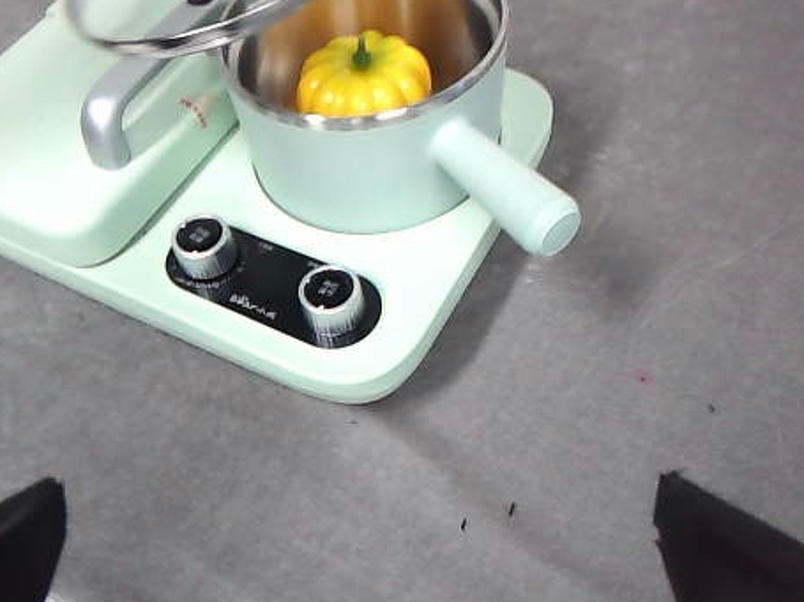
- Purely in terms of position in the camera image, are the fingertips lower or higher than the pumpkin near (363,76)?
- lower
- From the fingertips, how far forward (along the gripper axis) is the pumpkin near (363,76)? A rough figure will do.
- roughly 15 inches
